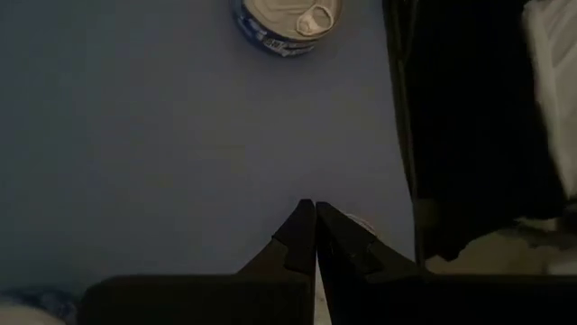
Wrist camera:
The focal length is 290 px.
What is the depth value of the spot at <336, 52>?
I'd estimate 254mm.

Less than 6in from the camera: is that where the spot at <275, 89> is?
no

